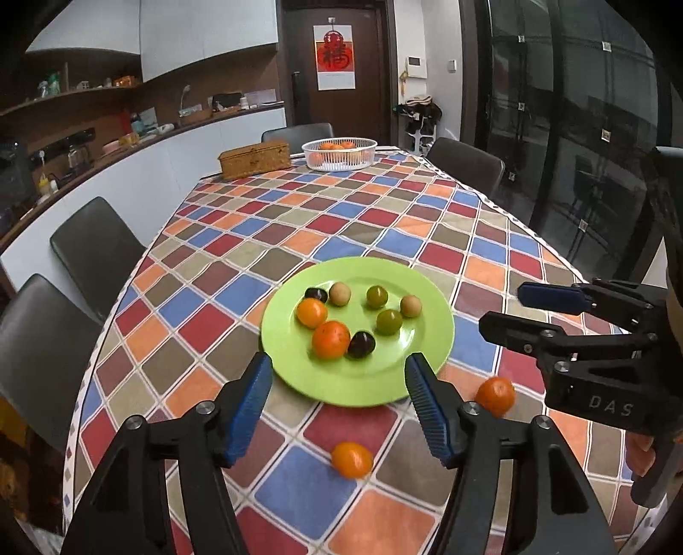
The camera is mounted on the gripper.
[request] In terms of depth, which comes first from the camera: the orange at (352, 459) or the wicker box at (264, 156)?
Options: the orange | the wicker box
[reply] the orange
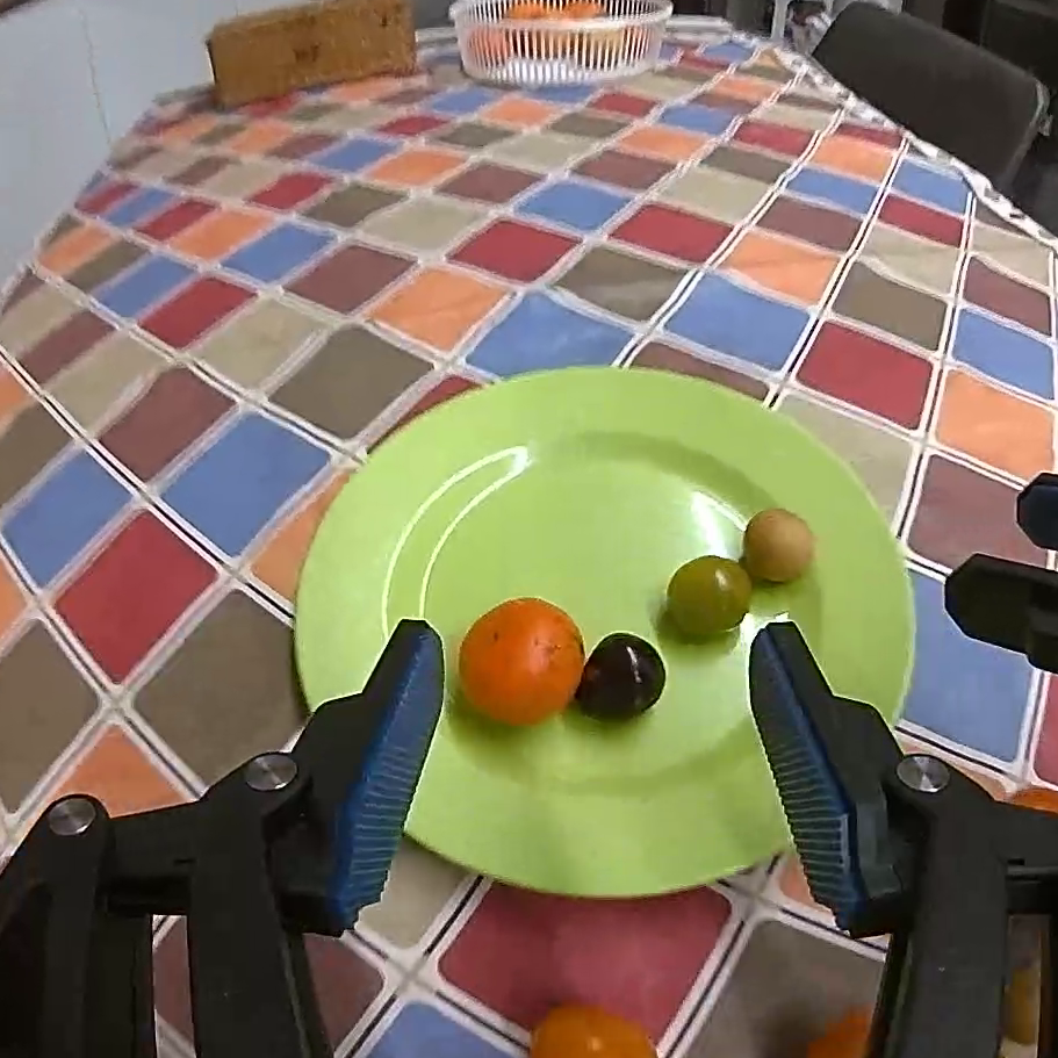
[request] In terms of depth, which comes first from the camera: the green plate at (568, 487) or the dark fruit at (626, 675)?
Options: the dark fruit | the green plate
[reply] the dark fruit
